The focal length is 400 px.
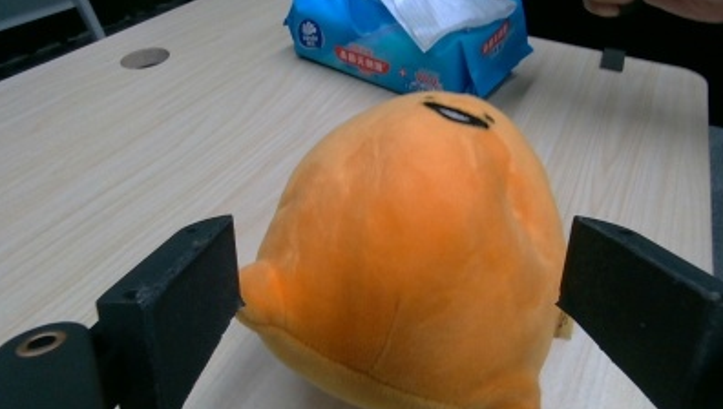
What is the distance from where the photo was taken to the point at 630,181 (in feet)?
0.906

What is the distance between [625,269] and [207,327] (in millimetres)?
86

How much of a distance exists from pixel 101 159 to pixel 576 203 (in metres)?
0.347

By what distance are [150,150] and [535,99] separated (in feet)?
1.076

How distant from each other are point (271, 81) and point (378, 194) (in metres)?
0.323

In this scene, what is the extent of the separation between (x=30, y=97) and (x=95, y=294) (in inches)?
10.48

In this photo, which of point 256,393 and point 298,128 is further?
point 298,128

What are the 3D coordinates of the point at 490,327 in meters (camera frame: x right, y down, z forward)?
(0.031, 0.030, 0.094)

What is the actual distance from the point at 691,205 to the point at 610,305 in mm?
243

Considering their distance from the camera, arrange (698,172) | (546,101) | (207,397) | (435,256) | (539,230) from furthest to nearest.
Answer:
(546,101) > (698,172) > (207,397) > (539,230) > (435,256)

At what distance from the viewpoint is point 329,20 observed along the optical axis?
356 millimetres

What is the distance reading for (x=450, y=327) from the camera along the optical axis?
0.303 ft

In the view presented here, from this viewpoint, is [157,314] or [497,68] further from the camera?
[497,68]

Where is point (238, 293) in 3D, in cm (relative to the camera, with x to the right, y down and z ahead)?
(-2.9, 2.1, 9.5)

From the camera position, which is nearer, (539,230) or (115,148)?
(539,230)

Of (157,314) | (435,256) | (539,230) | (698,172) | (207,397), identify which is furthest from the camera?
(698,172)

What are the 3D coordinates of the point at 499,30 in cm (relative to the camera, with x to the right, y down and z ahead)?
(11.2, -14.2, 32.0)

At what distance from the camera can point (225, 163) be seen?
0.297 meters

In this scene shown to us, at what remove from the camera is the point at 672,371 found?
0.069 metres

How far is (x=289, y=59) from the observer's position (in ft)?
1.348

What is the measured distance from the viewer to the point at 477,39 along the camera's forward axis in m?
0.304

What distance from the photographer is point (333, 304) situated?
9.8 cm

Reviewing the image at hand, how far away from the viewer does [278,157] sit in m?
0.300
